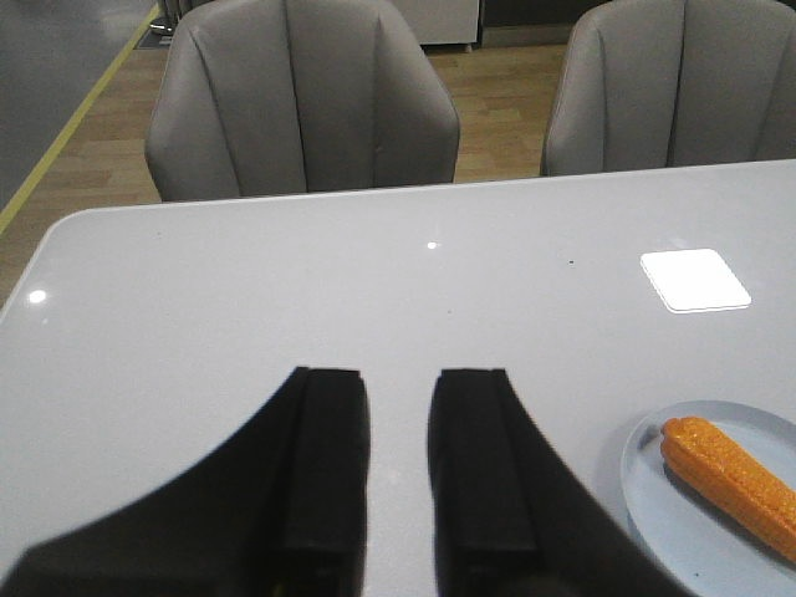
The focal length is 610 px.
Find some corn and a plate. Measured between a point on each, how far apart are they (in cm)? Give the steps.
Corn: at (703, 457), depth ≈ 45.9 cm
Plate: at (698, 544), depth ≈ 44.8 cm
Difference across the image ≈ 6.1 cm
Depth difference = 45.9 − 44.8 = 1.1 cm
Distance = √(difference across the image² + depth difference²) = √(6.1² + 1.1²) = 6.2 cm
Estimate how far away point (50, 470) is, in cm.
50.8
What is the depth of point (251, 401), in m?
0.557
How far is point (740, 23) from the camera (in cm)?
95.1
